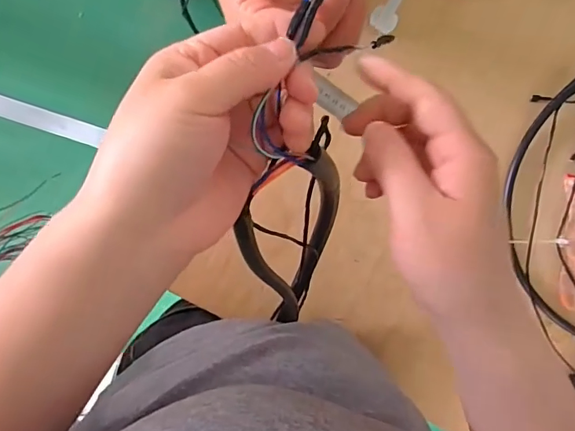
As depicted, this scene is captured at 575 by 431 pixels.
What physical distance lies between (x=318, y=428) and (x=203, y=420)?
5.0 centimetres

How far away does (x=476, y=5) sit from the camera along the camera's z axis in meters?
0.475

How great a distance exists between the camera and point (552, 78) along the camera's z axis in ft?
1.516

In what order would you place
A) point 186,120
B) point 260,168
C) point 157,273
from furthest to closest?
point 260,168 > point 157,273 > point 186,120

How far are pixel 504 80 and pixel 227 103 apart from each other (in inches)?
16.16

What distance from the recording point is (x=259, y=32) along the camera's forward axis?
208mm

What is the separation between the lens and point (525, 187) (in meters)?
0.475

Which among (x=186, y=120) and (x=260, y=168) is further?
(x=260, y=168)

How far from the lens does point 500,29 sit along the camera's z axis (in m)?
0.473

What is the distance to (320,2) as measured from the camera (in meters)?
0.203

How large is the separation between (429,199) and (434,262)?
0.087 feet

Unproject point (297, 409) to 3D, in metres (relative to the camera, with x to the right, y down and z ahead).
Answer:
(0.006, 0.089, 0.213)

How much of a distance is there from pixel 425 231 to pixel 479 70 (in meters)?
0.381

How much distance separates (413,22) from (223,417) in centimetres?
44.9

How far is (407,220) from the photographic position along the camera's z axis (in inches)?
7.39

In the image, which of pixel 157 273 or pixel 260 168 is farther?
pixel 260 168

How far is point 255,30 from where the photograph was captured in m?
0.209

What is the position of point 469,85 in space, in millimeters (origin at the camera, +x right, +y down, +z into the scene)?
(208, -148, 488)

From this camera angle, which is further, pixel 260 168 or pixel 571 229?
pixel 571 229

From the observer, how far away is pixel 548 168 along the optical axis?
18.34 inches

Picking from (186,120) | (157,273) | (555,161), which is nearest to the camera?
(186,120)

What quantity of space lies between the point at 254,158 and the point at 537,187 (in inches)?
14.96

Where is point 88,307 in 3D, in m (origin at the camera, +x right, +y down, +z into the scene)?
(-0.083, 0.039, 0.207)
